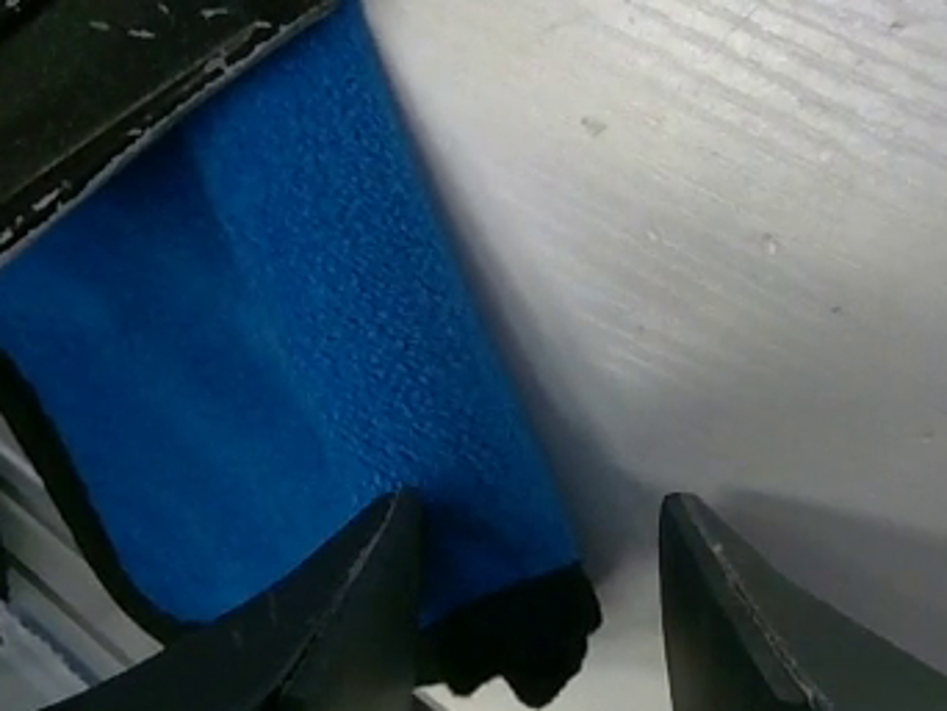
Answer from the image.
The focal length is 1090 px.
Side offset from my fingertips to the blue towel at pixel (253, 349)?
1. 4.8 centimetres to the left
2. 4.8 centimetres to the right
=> 1
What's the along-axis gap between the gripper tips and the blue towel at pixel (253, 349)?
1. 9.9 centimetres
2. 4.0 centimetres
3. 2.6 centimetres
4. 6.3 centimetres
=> 2
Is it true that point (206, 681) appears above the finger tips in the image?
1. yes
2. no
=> 2
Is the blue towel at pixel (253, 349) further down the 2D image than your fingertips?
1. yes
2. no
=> 2
